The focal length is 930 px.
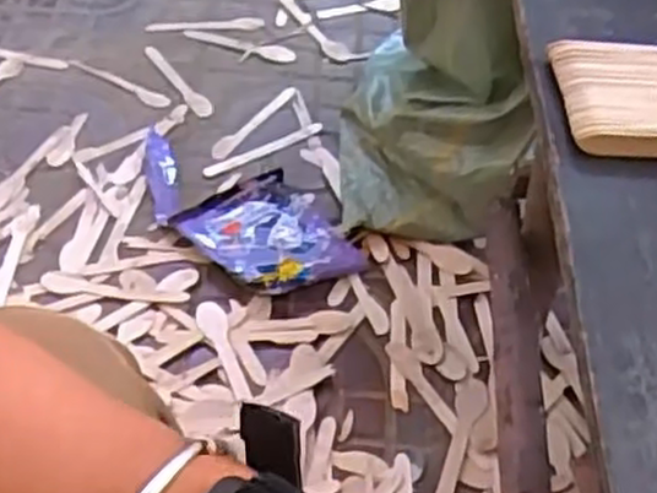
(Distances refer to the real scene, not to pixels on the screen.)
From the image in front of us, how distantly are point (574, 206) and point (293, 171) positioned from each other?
649 millimetres

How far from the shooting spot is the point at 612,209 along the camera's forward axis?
45.8 cm

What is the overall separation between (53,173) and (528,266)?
0.57m

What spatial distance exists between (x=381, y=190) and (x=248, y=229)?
15.7 centimetres

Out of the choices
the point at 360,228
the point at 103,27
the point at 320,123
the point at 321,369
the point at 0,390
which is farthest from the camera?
the point at 103,27

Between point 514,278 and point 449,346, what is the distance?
7.07 inches

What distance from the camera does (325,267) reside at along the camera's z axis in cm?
97.6

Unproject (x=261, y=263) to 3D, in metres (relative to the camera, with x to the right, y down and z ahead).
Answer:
(-0.069, 0.017, 0.966)

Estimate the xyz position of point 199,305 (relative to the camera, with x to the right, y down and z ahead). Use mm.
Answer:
(-132, 61, 948)

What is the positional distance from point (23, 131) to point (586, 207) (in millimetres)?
856

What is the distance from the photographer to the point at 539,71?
20.98 inches

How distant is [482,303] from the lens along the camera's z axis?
0.96 metres

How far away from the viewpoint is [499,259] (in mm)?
805

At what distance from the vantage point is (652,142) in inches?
18.91

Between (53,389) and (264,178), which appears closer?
(53,389)

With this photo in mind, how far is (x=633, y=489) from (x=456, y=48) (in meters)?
0.65

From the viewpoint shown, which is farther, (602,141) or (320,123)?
(320,123)

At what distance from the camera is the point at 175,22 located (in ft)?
4.08

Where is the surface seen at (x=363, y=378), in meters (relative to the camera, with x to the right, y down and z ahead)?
(0.034, 0.130, 0.913)

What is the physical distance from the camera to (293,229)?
99.8 cm

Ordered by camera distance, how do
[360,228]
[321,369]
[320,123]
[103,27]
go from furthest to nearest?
[103,27] > [320,123] > [360,228] > [321,369]

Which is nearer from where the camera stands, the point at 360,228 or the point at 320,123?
the point at 360,228

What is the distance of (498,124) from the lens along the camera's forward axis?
0.92m
